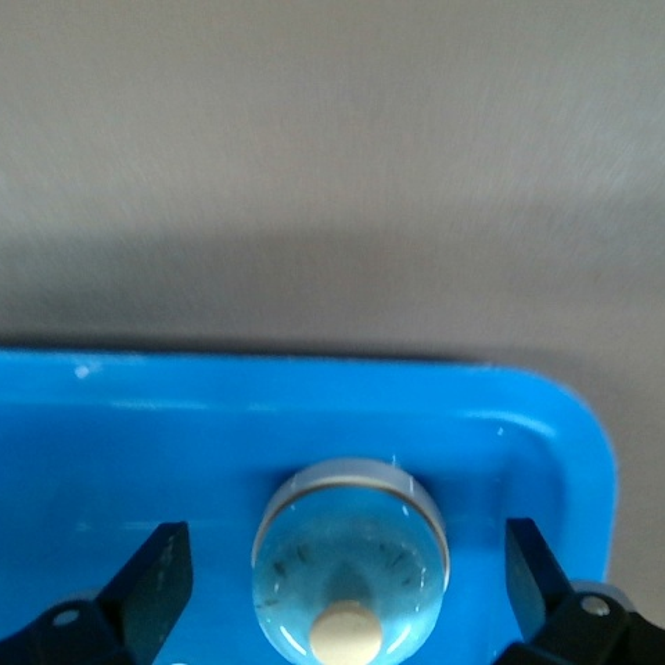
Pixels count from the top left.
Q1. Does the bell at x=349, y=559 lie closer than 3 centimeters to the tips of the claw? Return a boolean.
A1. True

